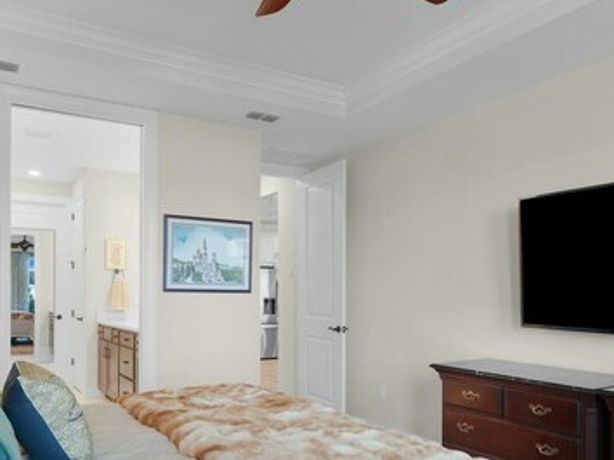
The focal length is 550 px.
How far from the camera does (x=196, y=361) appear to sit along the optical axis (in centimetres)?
417

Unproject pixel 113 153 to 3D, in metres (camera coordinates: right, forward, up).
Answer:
(-1.93, 5.66, 0.73)

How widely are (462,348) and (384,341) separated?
2.91 ft

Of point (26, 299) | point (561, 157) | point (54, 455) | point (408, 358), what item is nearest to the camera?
point (54, 455)

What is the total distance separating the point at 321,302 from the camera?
203 inches

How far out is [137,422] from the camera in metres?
2.11

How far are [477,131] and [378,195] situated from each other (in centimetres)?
115

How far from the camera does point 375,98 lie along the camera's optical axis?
3953mm

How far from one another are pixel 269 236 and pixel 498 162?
7414 mm

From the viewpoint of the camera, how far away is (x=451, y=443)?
3.23 metres

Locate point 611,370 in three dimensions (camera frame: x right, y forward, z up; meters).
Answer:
(1.68, 2.98, -0.78)

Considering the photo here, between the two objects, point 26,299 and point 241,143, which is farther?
point 26,299

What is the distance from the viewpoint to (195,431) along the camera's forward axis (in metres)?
1.77

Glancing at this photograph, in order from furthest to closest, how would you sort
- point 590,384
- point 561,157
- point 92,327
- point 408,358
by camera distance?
point 92,327, point 408,358, point 561,157, point 590,384

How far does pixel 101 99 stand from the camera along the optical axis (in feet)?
13.0

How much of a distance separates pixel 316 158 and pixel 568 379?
3.38 metres

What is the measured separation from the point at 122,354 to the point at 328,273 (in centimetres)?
205

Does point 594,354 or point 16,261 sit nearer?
point 594,354

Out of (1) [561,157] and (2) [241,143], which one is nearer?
(1) [561,157]

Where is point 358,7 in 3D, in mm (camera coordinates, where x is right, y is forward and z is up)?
(269, 3068, 1143)

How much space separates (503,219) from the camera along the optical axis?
12.0 ft

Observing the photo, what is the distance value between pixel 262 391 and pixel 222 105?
2.23m

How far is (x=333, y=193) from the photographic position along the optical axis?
5076mm
